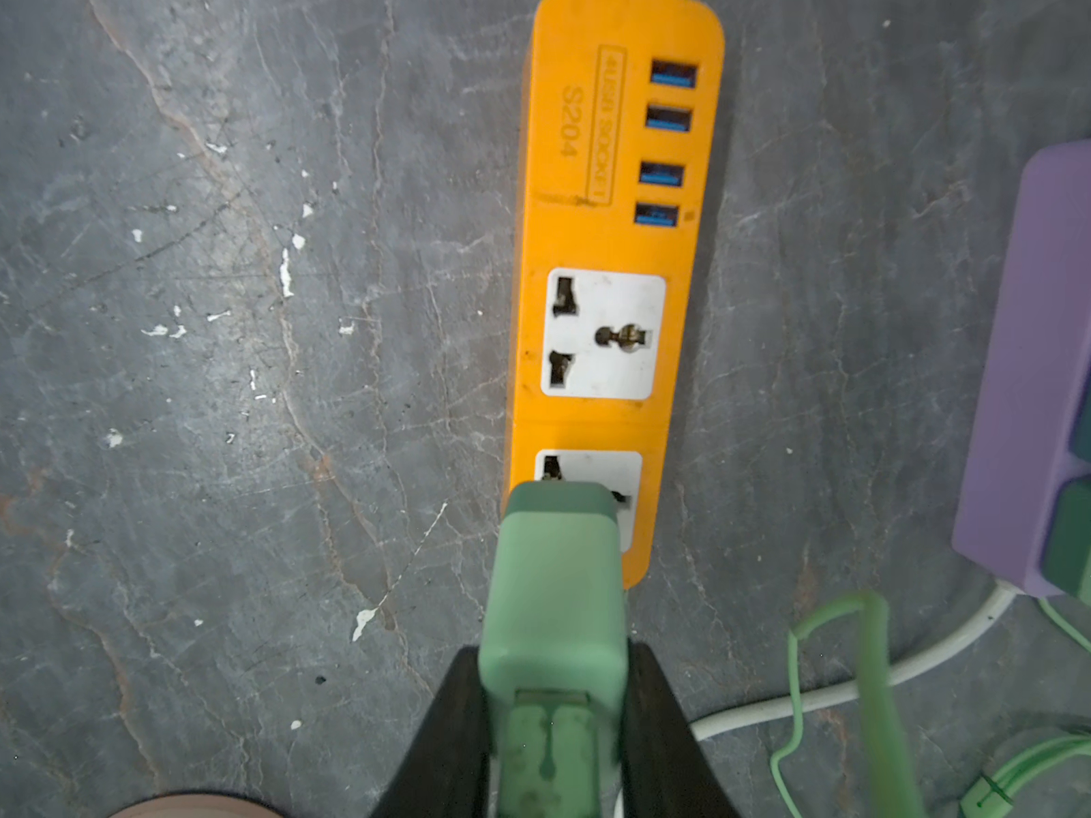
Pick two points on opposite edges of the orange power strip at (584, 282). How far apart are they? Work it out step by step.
True size ≈ 4.9 cm
Edges: (516, 273), (687, 297)
Size in pixels = sqrt((687 - 516)^2 + (297 - 273)^2) = 173 px
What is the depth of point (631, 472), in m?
0.14
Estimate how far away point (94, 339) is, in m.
0.14
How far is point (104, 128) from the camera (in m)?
0.13
